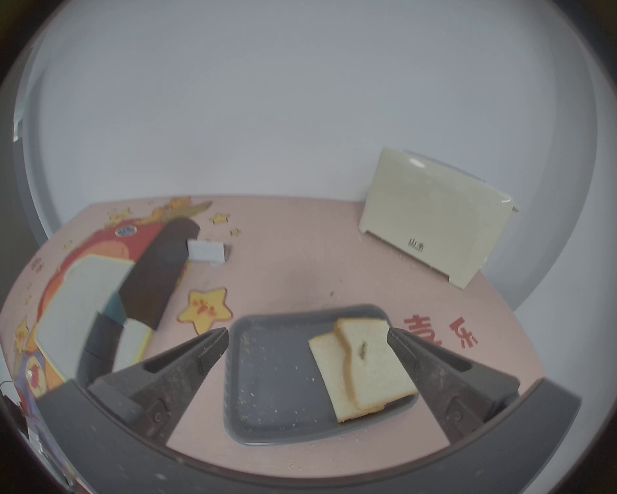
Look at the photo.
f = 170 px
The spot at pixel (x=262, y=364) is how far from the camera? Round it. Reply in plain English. Close to 0.13 m.
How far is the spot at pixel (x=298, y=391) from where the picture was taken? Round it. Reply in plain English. Around 0.11 m.
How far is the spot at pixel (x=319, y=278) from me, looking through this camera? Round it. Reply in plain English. Looks like 0.22 m.
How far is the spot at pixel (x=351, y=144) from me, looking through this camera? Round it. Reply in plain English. The depth is 0.36 m.
